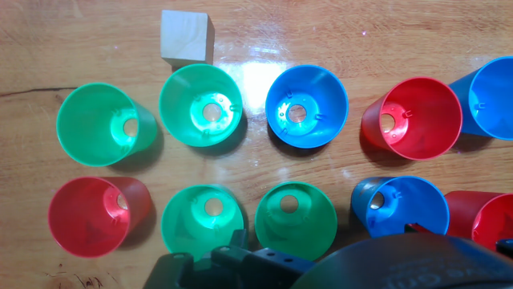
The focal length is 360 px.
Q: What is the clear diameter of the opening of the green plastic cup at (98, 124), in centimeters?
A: 7.0 cm.
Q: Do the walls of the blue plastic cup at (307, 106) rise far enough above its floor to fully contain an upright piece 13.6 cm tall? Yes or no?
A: No.
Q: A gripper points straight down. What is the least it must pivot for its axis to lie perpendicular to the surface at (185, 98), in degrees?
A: 83 degrees.
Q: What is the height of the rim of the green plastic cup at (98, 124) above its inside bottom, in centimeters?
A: 9.4 cm.
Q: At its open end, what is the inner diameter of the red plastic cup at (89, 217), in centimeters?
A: 6.8 cm.
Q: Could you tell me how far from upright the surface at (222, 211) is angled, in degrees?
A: 84 degrees.
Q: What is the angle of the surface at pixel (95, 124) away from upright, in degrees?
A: 5 degrees.
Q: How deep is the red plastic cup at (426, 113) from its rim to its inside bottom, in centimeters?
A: 9.2 cm.
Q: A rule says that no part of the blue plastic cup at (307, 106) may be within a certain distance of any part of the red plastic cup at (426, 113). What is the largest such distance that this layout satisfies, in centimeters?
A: 2.9 cm.
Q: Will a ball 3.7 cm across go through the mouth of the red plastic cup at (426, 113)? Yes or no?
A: Yes.
